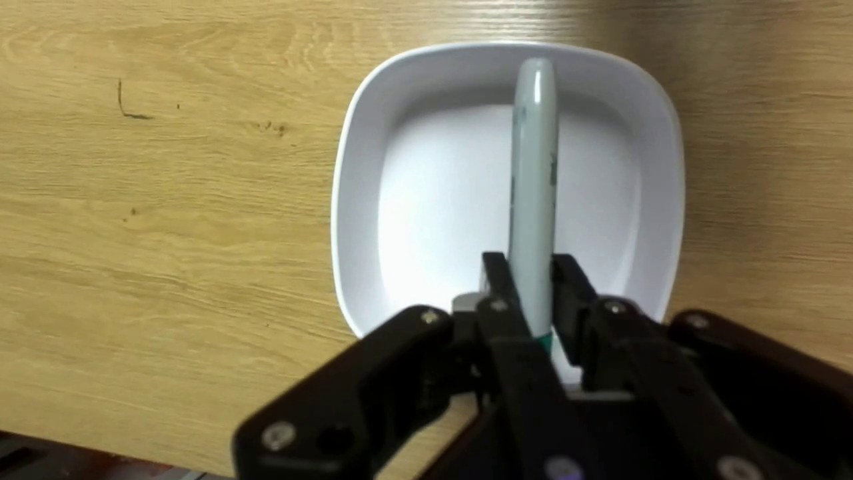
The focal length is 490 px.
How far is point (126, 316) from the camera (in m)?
0.389
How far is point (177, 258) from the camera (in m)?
0.371
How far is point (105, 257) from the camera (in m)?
0.385
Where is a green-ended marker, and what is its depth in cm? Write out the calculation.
Location: (534, 112)
Edges: (510, 203), (554, 205)
Span in pixels = sqrt((554 - 510)^2 + (205 - 203)^2) = 44 px
Real span ≈ 1.4 cm
Depth = focal length * real span / span in pixels = 490 * 1.4 / 44 = 15.6 cm
